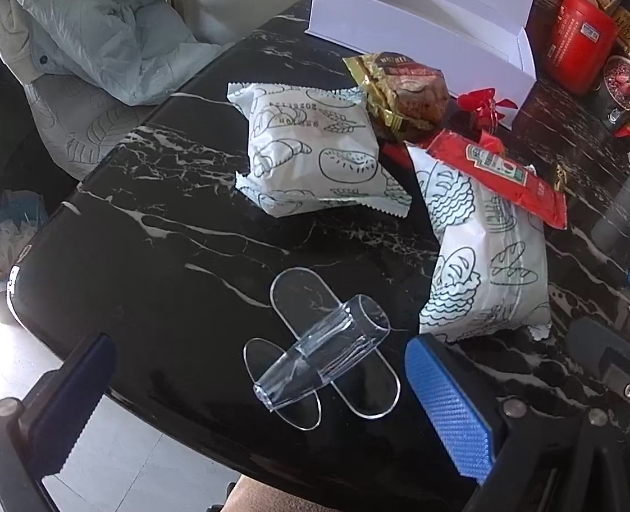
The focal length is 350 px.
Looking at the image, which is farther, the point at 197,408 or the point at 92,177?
the point at 92,177

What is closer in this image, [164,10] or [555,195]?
[555,195]

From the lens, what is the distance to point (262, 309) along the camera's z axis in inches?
6.14

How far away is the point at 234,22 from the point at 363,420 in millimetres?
927

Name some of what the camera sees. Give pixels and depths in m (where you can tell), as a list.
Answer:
- table (172, 230): 0.168 m
- clear plastic stand (318, 353)

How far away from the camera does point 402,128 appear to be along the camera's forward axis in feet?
0.61

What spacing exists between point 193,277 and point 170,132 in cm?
10.8

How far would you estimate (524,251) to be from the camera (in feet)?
0.46

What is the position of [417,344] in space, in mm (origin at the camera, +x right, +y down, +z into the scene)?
(35, 30, 110)

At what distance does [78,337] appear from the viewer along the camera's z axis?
0.13m

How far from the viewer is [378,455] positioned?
0.433 ft

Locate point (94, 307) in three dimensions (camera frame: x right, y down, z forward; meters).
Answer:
(-0.104, 0.027, 0.140)

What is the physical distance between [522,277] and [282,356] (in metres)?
0.11

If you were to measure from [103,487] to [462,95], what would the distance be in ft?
3.43

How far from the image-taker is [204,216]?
6.88 inches

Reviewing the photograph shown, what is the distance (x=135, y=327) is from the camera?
14.0 cm

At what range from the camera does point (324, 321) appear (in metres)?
0.14

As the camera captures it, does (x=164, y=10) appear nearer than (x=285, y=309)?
No
